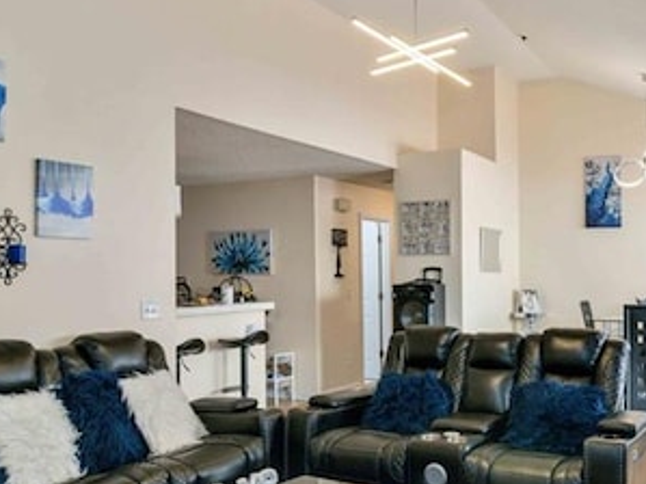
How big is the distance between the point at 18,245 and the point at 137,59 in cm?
143

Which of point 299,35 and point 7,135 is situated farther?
point 299,35

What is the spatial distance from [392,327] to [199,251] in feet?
8.20

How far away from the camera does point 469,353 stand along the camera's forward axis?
4060 millimetres

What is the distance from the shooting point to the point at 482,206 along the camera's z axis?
7.20 metres

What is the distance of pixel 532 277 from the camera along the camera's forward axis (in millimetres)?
8004

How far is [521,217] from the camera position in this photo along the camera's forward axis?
319 inches

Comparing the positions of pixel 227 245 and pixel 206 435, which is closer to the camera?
pixel 206 435

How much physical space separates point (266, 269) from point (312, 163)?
64.0 inches

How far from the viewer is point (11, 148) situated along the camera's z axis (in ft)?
13.1

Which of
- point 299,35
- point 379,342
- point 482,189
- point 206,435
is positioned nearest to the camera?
point 206,435

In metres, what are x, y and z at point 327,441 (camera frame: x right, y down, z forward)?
(0.05, 1.14, 3.79)

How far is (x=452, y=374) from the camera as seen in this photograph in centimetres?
402

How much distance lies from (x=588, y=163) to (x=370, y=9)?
133 inches

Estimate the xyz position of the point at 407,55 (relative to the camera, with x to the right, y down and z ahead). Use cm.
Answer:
(50, -107, 379)

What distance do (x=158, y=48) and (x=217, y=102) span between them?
1.82 ft

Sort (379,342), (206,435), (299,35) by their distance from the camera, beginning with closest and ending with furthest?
(206,435)
(299,35)
(379,342)

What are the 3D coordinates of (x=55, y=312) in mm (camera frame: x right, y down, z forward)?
(-1475, 412, 4156)

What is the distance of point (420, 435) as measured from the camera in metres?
3.60

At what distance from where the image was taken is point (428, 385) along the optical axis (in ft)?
12.9

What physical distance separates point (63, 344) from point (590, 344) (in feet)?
10.00

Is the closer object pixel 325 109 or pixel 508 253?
pixel 325 109

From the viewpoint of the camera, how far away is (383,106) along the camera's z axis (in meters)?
6.97
